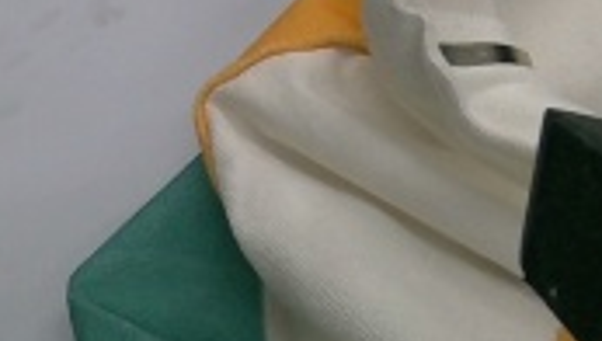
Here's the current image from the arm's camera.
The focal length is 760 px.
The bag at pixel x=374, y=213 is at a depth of 7 in.
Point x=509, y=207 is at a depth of 6 in.
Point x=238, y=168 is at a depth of 7 in.
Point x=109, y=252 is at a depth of 7 in.
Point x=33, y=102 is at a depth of 9 in.
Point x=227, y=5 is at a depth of 10 in.
